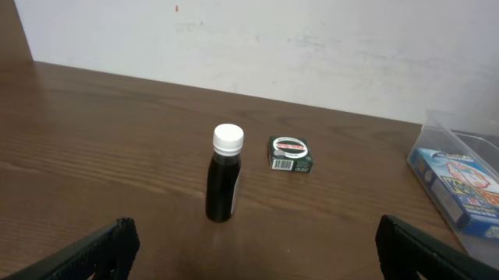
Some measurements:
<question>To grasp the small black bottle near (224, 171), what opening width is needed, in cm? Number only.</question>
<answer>3.2</answer>
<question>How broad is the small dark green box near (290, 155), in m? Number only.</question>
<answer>0.065</answer>
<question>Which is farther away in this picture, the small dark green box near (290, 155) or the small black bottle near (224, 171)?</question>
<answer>small dark green box</answer>
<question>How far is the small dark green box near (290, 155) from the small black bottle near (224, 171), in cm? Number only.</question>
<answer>15.1</answer>
